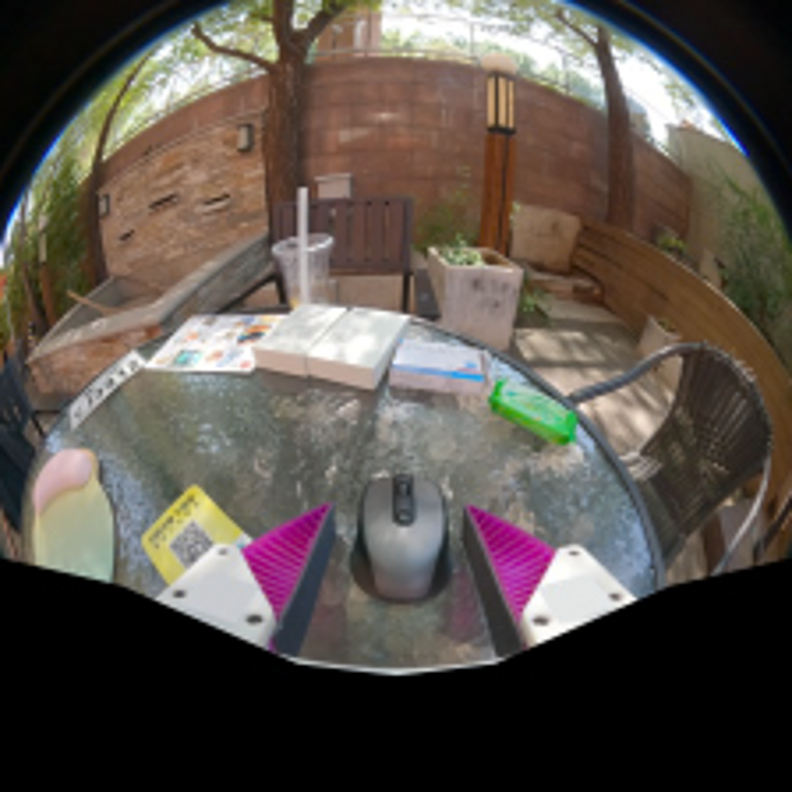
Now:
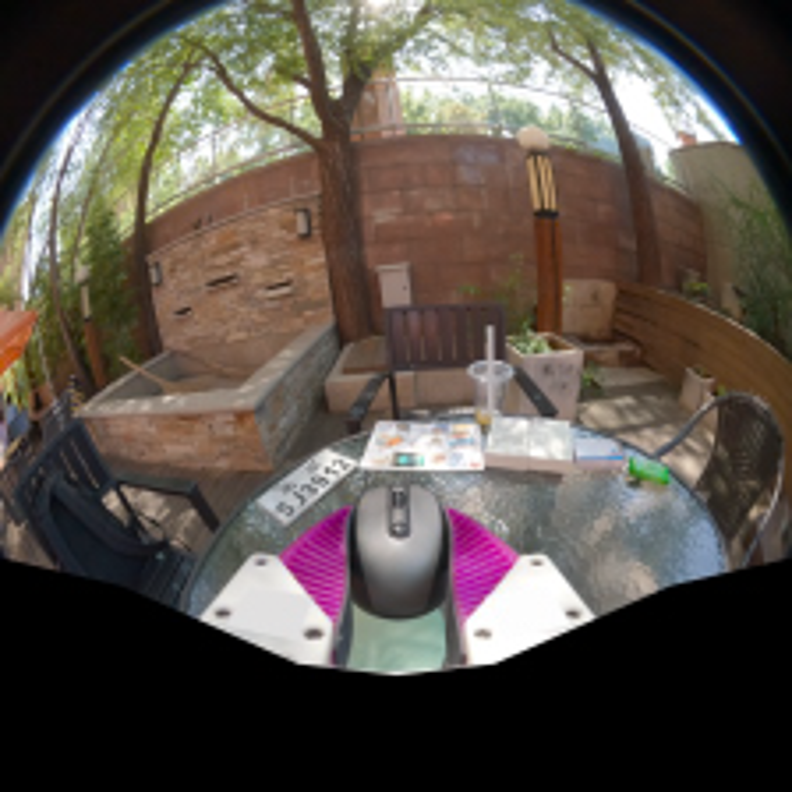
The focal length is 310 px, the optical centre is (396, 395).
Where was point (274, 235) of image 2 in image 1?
[215, 151]
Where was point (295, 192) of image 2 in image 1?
[243, 110]
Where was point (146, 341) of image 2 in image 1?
[94, 271]
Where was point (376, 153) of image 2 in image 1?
[330, 72]
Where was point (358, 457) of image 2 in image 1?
[150, 357]
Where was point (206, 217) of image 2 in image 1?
[156, 144]
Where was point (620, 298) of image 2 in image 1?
[583, 234]
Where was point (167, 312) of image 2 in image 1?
[112, 240]
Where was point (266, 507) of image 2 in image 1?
[70, 413]
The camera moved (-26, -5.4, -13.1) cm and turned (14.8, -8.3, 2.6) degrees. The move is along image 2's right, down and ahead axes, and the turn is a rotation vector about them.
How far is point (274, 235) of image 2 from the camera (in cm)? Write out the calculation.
In image 1: (215, 151)
Lens distortion: too large to triangulate
Depth ~ 278.5 cm
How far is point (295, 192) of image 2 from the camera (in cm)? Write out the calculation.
In image 1: (243, 110)
Lens distortion: too large to triangulate
Depth ~ 275.8 cm
